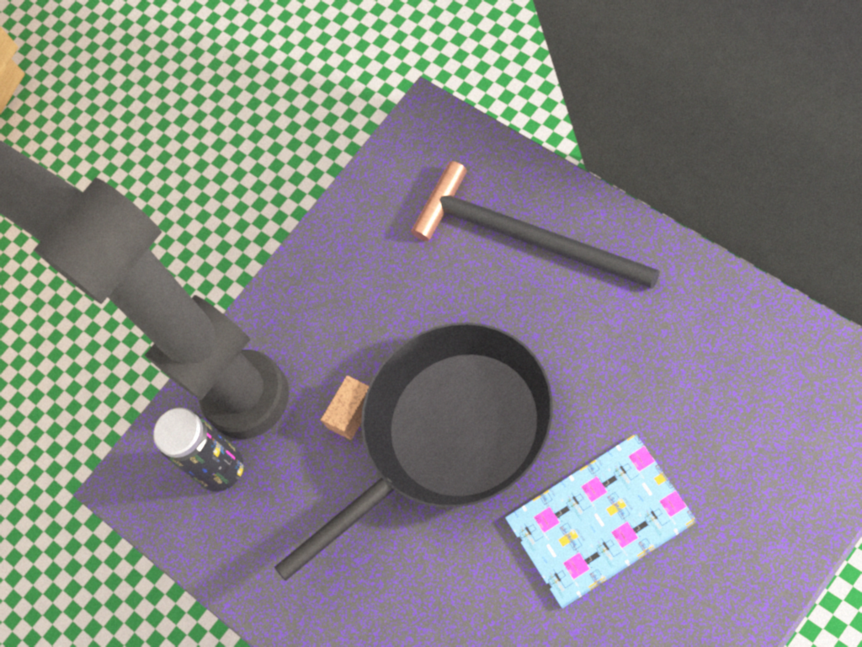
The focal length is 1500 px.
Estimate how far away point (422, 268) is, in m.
1.97
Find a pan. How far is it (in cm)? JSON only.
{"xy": [446, 425], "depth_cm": 186.3}
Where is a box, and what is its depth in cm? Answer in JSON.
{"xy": [346, 408], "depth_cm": 187.3}
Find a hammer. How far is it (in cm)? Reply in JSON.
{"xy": [521, 231], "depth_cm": 192.4}
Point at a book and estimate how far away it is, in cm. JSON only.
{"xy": [600, 520], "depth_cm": 175.9}
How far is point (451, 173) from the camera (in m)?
1.98
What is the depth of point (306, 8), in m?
3.01
